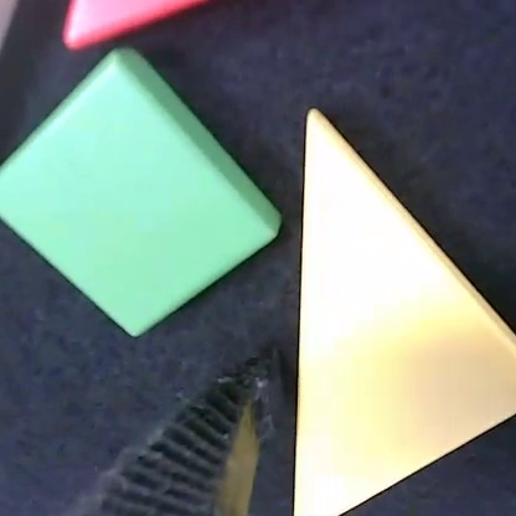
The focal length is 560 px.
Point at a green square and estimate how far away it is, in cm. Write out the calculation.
Location: (123, 194)
Endpoints: (63, 274), (206, 131)
Apparent size = sqrt((206 - 63)**2 + (274 - 131)**2) = 202 px
Real size ~ 3.6 cm
Depth = focal length * real size / apparent size = 560 * 3.6 / 202 = 10.0 cm
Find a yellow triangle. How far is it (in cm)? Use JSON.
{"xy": [396, 360], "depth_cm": 11.0}
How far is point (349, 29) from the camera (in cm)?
8.6
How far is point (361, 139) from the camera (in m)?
0.094
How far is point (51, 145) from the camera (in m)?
0.088
